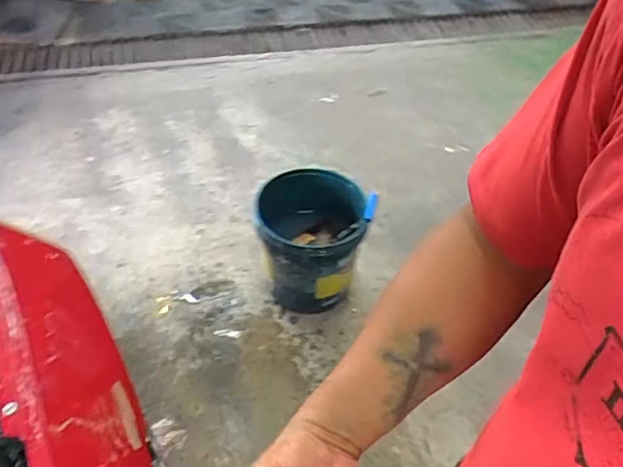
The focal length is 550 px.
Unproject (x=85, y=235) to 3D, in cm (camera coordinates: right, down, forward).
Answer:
(-75.2, 0.6, 184.4)

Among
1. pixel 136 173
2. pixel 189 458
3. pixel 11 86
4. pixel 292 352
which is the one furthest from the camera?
pixel 11 86

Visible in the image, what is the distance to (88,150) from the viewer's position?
214.9 centimetres

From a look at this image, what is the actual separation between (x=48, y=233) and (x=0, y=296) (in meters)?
1.21

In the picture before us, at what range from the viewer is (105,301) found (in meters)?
1.63

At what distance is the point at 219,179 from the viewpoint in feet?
6.69

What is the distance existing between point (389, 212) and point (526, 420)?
5.195 ft

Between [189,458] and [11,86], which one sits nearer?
[189,458]

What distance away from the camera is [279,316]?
64.17 inches

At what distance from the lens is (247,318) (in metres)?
1.63

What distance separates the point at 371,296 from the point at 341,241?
1.023 feet

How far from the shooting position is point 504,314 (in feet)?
1.51

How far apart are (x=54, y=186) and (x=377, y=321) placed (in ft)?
5.94

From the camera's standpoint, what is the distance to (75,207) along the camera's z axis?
193.7 cm

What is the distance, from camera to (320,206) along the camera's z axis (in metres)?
1.68

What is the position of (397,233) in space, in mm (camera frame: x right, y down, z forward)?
(293, 1, 1890)

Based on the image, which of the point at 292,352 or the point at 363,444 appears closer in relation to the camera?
the point at 363,444

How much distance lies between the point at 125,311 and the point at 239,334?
13.59 inches

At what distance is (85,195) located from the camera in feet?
6.43

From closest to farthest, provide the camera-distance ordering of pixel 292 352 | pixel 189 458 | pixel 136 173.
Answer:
1. pixel 189 458
2. pixel 292 352
3. pixel 136 173

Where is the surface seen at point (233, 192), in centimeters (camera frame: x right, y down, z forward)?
(-27.8, -14.5, 198.6)

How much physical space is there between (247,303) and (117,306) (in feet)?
1.24

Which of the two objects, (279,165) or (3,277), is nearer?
(3,277)
